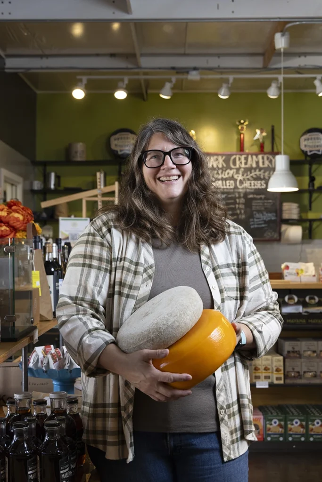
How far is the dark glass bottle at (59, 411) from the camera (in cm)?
143.1
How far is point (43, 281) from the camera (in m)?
2.133
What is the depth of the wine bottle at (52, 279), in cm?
242.2
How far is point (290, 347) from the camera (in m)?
4.555
